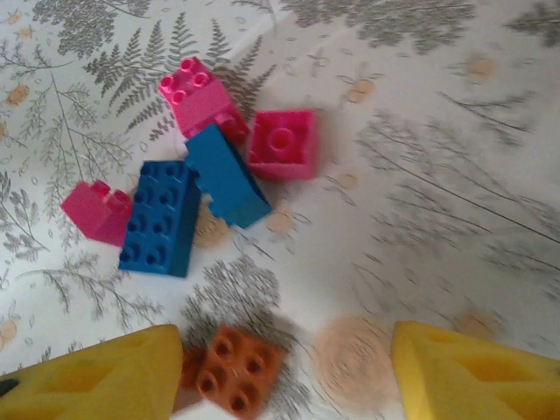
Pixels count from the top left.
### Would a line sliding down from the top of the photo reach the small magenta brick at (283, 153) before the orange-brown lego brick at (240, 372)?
yes

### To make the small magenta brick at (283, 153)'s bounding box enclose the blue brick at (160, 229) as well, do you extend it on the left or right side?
left

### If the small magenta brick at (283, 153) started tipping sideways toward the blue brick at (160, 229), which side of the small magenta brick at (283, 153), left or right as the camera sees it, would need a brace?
left

